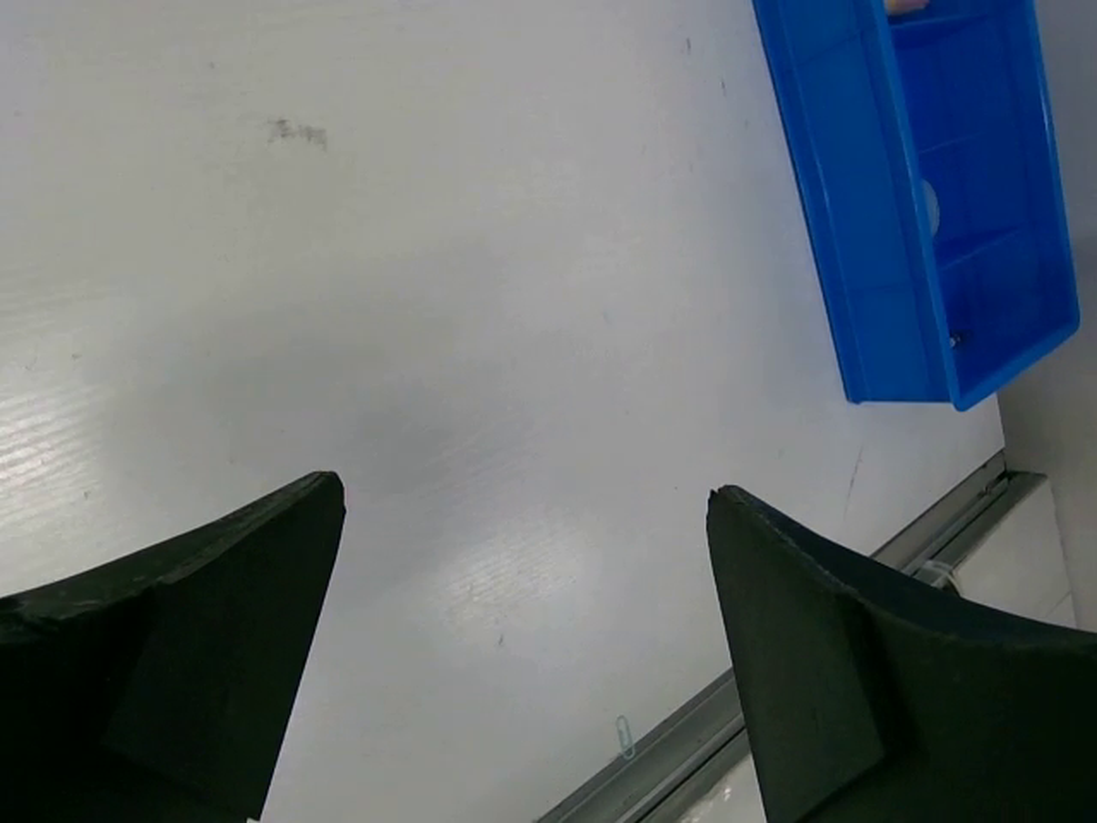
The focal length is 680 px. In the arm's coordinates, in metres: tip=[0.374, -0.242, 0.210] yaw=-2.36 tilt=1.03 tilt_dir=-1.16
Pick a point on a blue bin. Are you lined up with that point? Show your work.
Blue bin: at (866, 86)
Spot straight below the gripper: (318, 466)
Gap right in the image: about 0.307 m
Gap up in the image: about 0.237 m
Image right, in the arm's axes = (cos(yaw), sin(yaw)) = (cos(-2.36), sin(-2.36)) = (-0.710, -0.704)
Image up, in the arm's axes = (-sin(yaw), cos(yaw)) = (0.704, -0.710)
Move = gap right * image right + gap up * image up = 0.307 * (-0.710, -0.704) + 0.237 * (0.704, -0.710) = (-0.051, -0.384) m
New position = tip + move = (0.374, -0.242) + (-0.051, -0.384) = (0.323, -0.626) m
Distance to move = sqrt((-0.051)^2 + (-0.384)^2) = 0.387 m
Lined up (within 0.02 m)? 0.387 >= 0.02, so no
